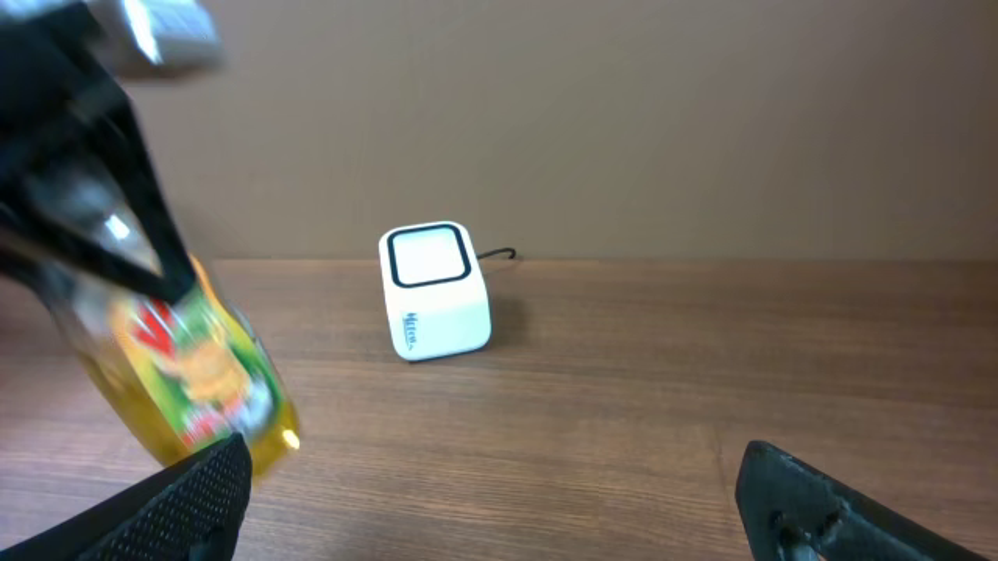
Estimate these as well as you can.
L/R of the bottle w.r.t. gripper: left
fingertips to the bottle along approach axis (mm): 104
